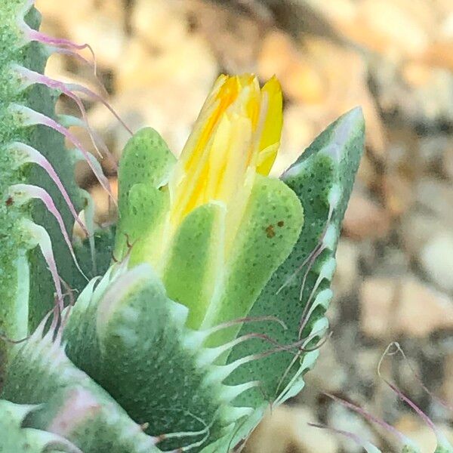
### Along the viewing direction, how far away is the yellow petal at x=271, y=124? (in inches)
4.3in

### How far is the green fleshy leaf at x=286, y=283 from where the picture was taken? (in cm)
11.9cm

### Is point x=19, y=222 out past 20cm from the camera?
no

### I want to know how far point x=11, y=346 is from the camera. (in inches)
4.3in

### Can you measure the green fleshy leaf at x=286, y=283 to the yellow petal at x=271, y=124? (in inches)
0.7in

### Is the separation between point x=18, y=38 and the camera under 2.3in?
no

